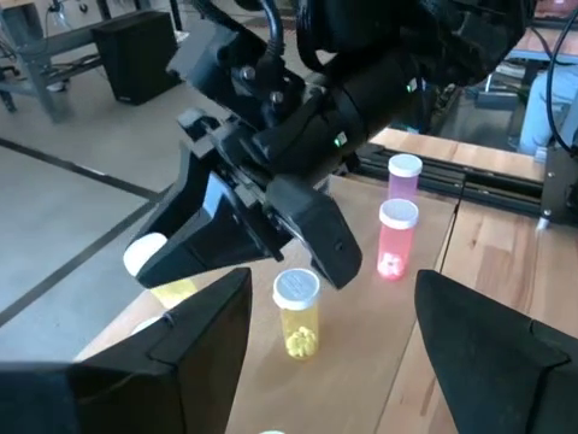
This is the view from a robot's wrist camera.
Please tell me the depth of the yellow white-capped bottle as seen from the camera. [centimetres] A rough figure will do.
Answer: 22 cm.
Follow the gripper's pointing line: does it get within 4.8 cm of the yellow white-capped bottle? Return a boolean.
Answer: False
